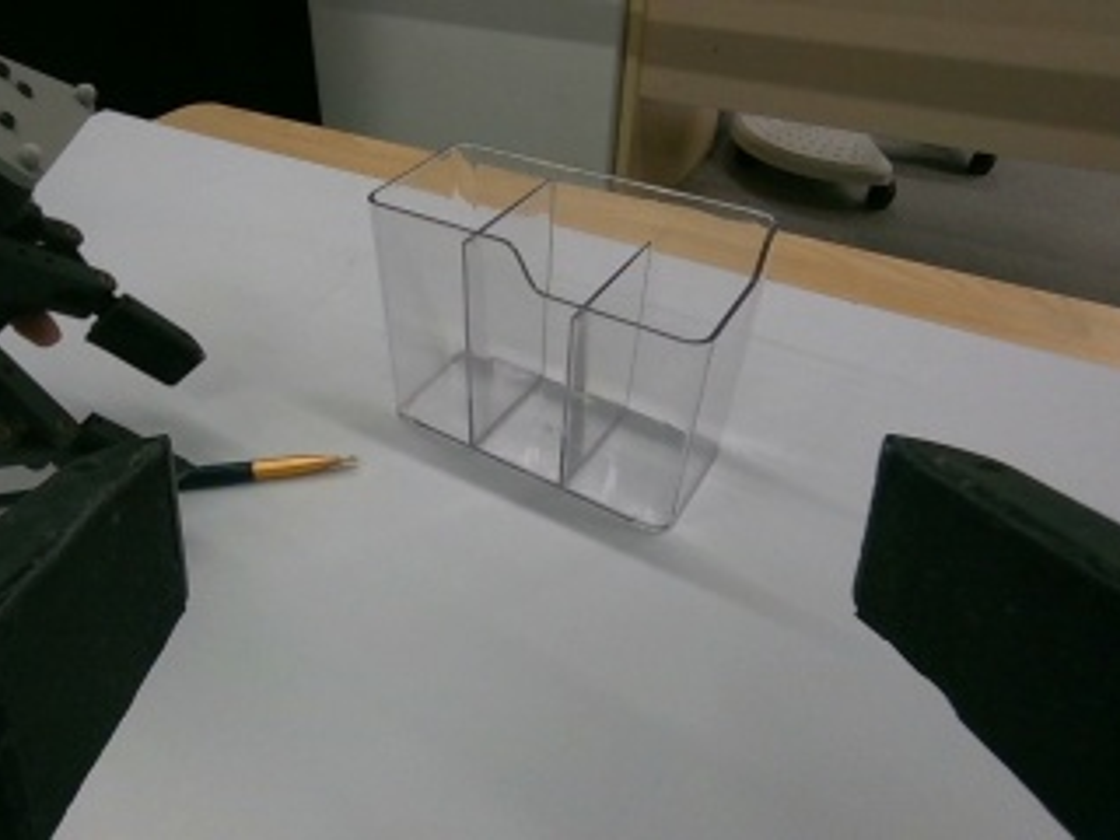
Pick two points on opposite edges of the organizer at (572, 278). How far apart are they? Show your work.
True span ≈ 11.2 cm
Opposite edges: (510, 464), (583, 172)
Apparent span = √((583 − 510)² + (464 − 172)²) = 301 px
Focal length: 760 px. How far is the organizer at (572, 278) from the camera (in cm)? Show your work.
Distance = focal length × true span / apparent span = 760 × 11.2 / 301 = 28.3 cm
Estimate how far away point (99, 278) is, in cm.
28.1
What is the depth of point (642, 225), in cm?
27.0
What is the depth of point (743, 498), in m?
0.285
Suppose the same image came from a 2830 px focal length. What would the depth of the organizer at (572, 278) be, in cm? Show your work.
Distance = focal length × true span / apparent span = 2830 × 11.2 / 301 = 105.3 cm
